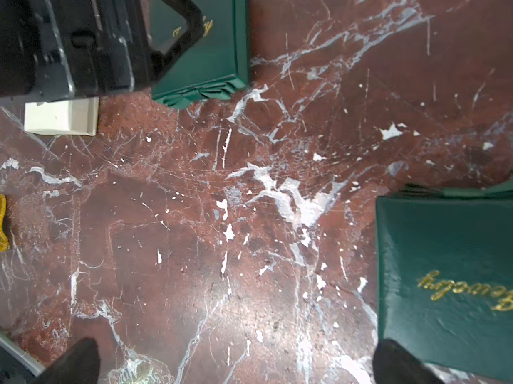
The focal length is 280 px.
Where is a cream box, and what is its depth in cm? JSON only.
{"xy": [61, 116], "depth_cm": 30.1}
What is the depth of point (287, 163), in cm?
22.5
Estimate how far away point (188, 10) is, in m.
0.176
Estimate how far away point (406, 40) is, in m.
0.190
